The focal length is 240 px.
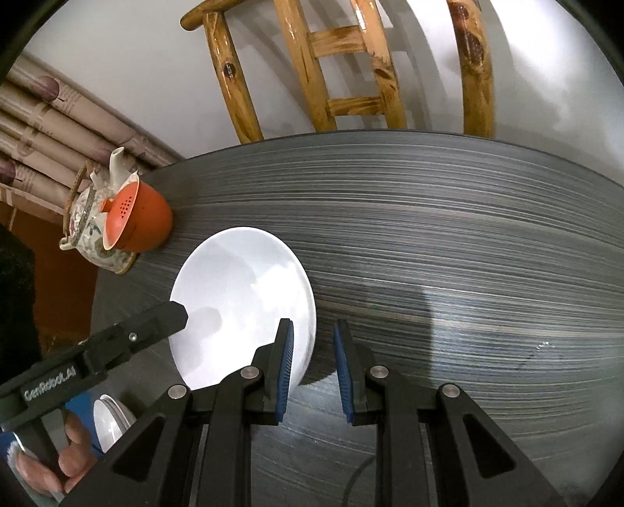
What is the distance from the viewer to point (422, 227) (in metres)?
0.149

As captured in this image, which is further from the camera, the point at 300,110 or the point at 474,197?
the point at 300,110

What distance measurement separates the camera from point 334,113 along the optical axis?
0.296 metres

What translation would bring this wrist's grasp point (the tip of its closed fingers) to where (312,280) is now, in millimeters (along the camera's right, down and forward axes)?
(0, -25, 41)

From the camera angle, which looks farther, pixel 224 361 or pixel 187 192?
pixel 187 192

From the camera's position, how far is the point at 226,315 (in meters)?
0.164

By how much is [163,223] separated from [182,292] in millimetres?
122

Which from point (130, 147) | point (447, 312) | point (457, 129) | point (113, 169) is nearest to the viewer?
point (447, 312)

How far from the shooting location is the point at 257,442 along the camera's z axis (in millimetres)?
153

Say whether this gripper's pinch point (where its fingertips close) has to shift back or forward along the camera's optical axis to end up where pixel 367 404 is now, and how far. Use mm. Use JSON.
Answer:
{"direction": "back", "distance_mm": 63}

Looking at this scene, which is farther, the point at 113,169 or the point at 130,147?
the point at 130,147

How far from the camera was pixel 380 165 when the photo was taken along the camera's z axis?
0.564 feet

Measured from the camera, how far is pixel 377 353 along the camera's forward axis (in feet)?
0.464

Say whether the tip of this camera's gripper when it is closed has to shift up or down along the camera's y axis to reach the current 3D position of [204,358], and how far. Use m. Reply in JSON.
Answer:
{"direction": "down", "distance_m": 0.029}

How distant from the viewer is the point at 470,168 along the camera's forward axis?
0.143 meters

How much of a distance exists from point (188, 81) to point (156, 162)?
15.53 inches

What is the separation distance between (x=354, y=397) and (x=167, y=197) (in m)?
0.322

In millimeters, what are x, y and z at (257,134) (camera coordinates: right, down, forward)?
(-81, -199, 324)

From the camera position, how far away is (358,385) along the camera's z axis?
71 mm

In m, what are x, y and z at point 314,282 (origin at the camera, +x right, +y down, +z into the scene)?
(0.002, 0.013, 0.169)

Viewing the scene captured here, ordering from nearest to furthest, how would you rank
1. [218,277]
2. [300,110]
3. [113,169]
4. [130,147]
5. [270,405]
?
[270,405] → [218,277] → [113,169] → [300,110] → [130,147]

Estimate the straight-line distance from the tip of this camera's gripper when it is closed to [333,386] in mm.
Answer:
50

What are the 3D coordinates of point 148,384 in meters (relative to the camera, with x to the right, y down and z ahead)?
(-0.196, 0.145, 0.214)

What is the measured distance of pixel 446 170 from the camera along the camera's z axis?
151 millimetres

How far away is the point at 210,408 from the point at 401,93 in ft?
1.514

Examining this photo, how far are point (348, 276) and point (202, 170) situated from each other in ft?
0.722

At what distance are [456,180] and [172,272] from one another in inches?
11.04
